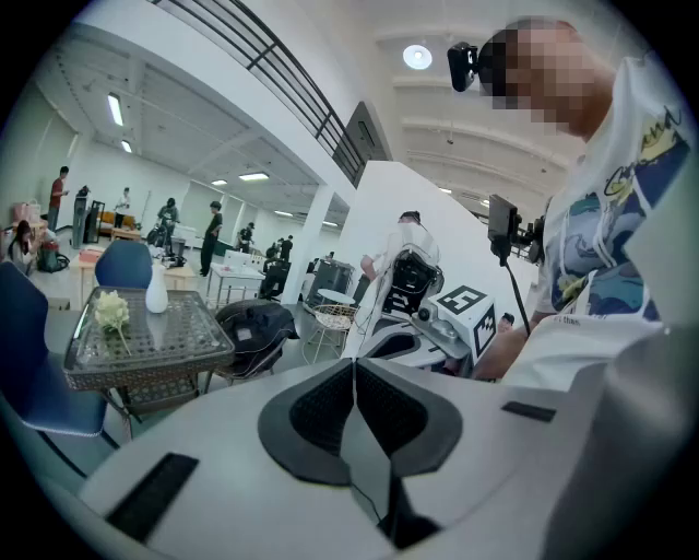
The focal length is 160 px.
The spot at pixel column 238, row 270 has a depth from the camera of 2.13 m.
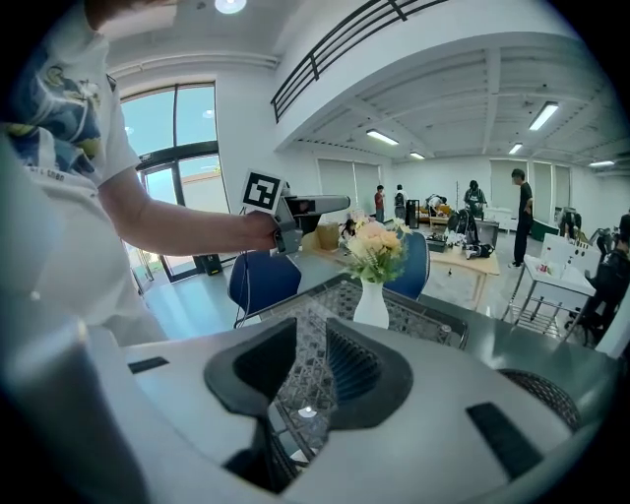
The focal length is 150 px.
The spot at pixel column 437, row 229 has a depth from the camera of 4.11 m.
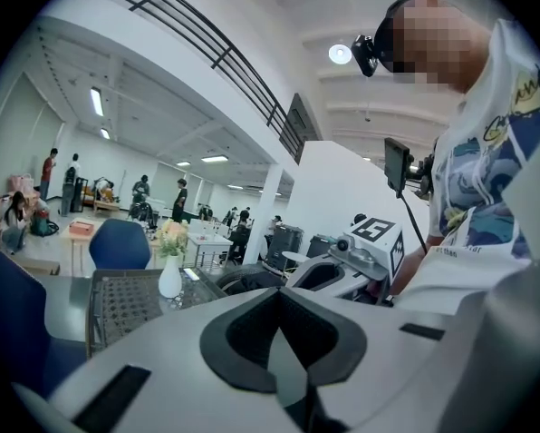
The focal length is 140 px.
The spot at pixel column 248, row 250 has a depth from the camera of 3.15 m.
